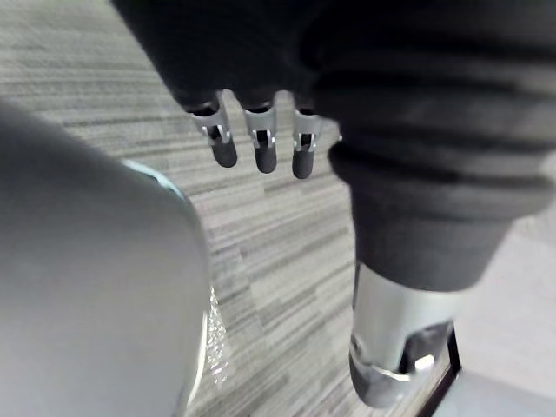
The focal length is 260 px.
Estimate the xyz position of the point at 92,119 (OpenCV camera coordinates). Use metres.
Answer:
(-0.325, -0.165, 0.445)

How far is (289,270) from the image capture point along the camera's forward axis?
715 mm

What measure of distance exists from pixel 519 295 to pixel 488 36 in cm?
115.0

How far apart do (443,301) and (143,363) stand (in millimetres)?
123

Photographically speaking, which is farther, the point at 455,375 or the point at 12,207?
the point at 455,375

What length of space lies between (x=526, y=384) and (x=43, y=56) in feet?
5.008

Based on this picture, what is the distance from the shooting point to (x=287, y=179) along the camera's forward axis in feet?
2.329

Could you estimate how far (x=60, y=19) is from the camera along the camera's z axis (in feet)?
1.353

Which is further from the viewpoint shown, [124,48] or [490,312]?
[490,312]

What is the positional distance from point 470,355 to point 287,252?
34.76 inches

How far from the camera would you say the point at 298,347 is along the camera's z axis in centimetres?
73.3

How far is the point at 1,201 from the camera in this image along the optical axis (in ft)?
0.311

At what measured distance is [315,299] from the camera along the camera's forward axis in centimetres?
77.5

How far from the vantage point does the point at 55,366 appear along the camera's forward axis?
0.300ft

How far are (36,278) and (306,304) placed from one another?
714 mm

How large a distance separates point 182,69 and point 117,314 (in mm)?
100

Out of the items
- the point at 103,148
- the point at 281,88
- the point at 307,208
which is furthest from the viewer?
the point at 307,208

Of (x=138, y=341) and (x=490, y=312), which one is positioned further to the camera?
(x=490, y=312)

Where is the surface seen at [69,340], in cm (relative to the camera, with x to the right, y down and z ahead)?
(-7.8, 4.5, 9.5)

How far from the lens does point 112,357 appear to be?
0.348ft

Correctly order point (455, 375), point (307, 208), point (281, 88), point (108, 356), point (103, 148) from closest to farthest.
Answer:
point (281, 88), point (108, 356), point (103, 148), point (307, 208), point (455, 375)

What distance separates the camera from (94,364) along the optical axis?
0.331 feet

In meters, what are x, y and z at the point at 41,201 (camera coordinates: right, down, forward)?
(-0.098, -0.006, 0.105)
